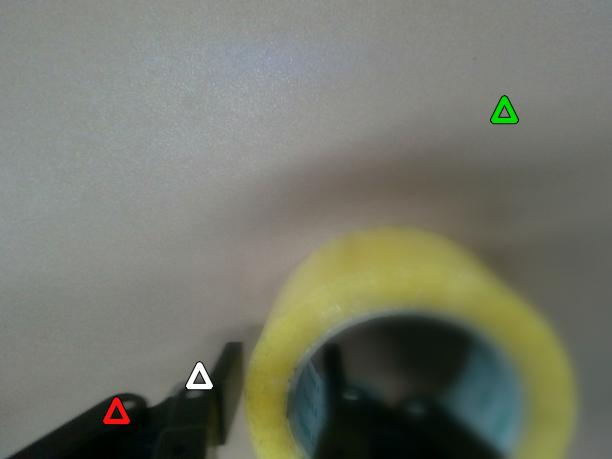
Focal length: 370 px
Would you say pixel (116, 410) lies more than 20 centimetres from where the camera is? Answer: No
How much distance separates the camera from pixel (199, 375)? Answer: ~19.4 centimetres
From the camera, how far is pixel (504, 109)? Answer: ~14.4 centimetres
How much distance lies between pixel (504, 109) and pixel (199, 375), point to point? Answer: ~19.0 centimetres
